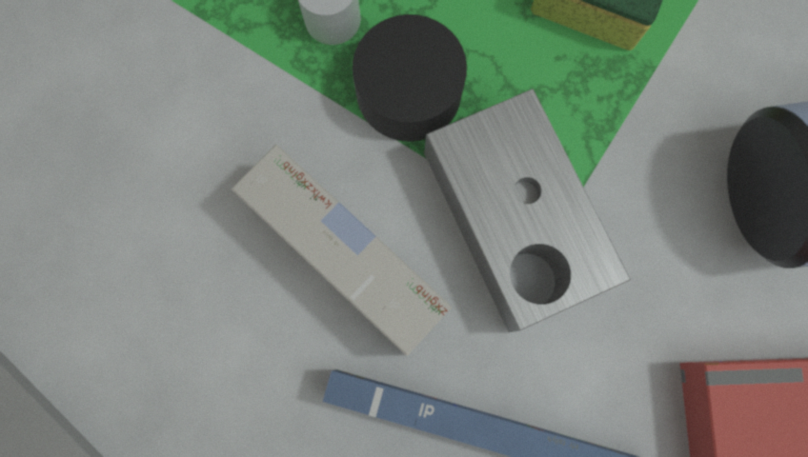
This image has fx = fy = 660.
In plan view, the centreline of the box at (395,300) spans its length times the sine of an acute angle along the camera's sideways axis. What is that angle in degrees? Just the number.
47
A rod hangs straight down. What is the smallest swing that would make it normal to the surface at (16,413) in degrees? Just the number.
0
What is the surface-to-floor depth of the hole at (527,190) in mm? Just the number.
9
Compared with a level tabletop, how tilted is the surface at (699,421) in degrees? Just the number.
90
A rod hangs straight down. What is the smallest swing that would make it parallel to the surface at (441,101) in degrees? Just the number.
90
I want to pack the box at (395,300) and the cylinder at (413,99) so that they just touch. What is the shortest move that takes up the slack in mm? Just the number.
44
